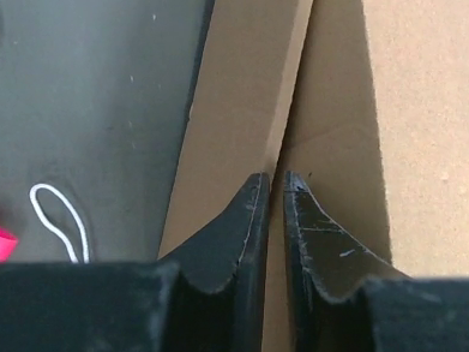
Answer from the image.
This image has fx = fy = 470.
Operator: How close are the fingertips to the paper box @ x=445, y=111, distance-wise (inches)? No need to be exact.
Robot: Measured at the fingertips, my distance to the paper box @ x=445, y=111 is 3 inches.
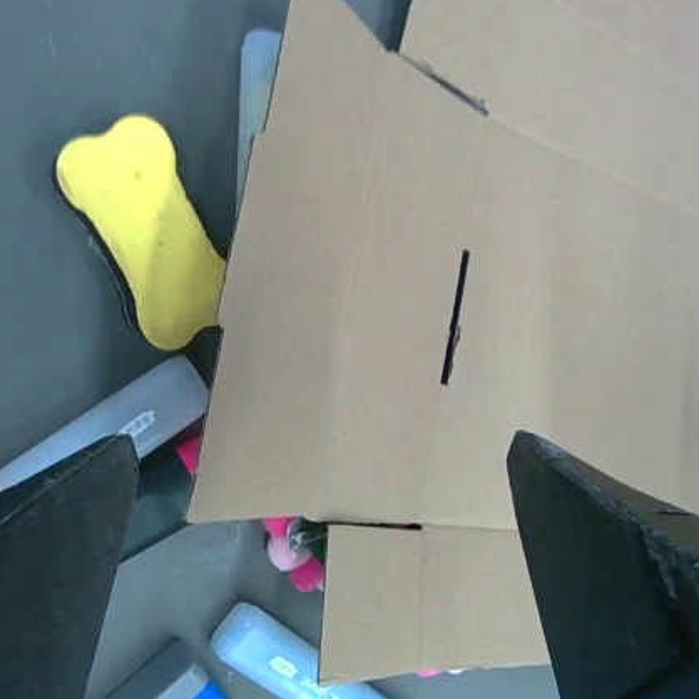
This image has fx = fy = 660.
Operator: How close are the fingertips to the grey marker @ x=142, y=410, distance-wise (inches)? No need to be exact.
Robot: Measured at the fingertips, my distance to the grey marker @ x=142, y=410 is 4 inches.
